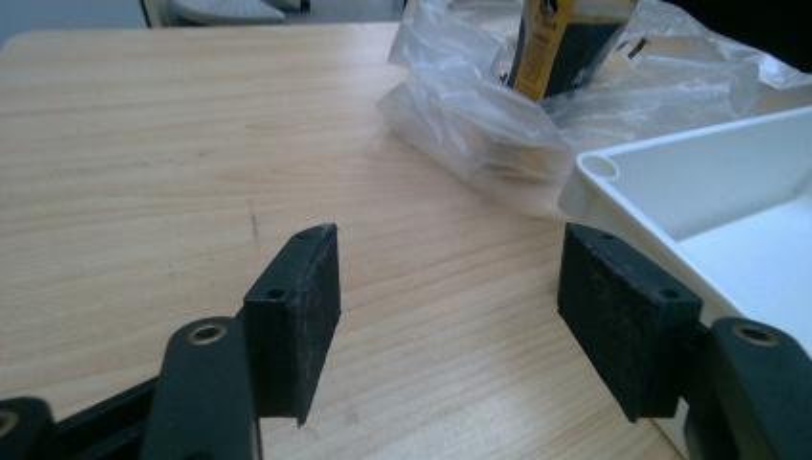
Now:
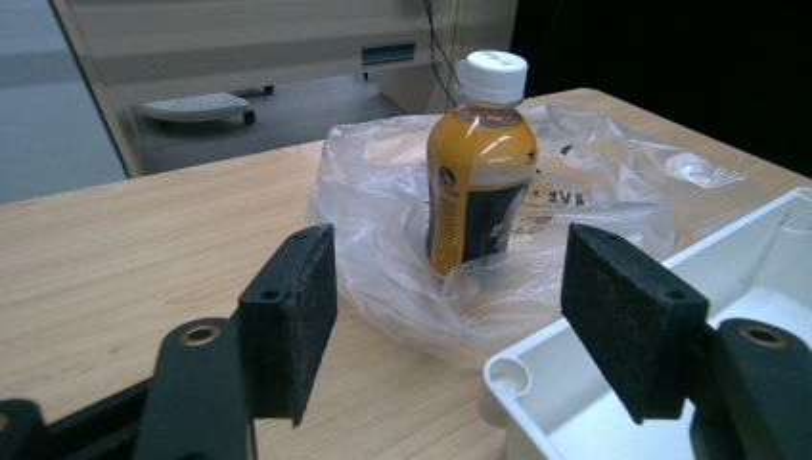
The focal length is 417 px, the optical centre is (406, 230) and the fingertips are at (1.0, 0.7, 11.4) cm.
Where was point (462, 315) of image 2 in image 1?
[553, 124]
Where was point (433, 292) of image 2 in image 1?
[528, 100]
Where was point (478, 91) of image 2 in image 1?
out of view
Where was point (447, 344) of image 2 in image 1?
[536, 147]
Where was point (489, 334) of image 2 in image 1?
[578, 141]
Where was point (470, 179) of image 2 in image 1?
[572, 8]
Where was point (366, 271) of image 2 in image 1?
[460, 86]
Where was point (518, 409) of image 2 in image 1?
[609, 187]
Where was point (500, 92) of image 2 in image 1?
out of view
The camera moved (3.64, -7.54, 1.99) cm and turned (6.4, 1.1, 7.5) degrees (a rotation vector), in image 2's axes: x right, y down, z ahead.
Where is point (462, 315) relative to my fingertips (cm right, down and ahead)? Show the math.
Same point in image 1: (553, 124)
Lens distortion: small
Corrected for the turn = (553, 124) rotated by (-6.4, -1.1, -7.5) degrees = (529, 156)
Disparity in y = 156 - 315 = -159 px
Pixels from centre = 156 - 230 = -74 px
Depth = (focal length × move down - pixels from centre × move ahead) / disparity = (417 × (-7.54) - (-74) × 1.99) / (-159) = (-3144.18 - (-147.26)) / (-159) = -2996.92 / (-159) = 18.8 cm
Right of the camera = (x - centre x) × depth / focal length = (462 - 406) × 18.8 / 417 = 2.5 cm
Down from the camera = (y - centre y) × depth / focal length = (315 - 230) × 18.8 / 417 = 3.8 cm
Offset = (right, down, depth) - fingertips = (2.5, 3.8, 18.8) - (1.0, 0.7, 11.4) = (1.5, 3.1, 7.4) cm
Between the fingers? no
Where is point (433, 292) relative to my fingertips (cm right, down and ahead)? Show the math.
Same point in image 1: (528, 100)
Lens distortion: small
Corrected for the turn = (528, 100) rotated by (-6.4, -1.1, -7.5) degrees = (502, 136)
Disparity in y = 136 - 292 = -156 px
Pixels from centre = 136 - 230 = -94 px
Depth = (focal length × move down - pixels from centre × move ahead) / disparity = (417 × (-7.54) - (-94) × 1.99) / (-156) = (-3144.18 - (-187.06)) / (-156) = -2957.12 / (-156) = 19.0 cm
Right of the camera = (x - centre x) × depth / focal length = (433 - 406) × 19.0 / 417 = 1.2 cm
Down from the camera = (y - centre y) × depth / focal length = (292 - 230) × 19.0 / 417 = 2.8 cm
Offset = (right, down, depth) - fingertips = (1.2, 2.8, 19.0) - (1.0, 0.7, 11.4) = (0.2, 2.1, 7.6) cm
Between the fingers? no
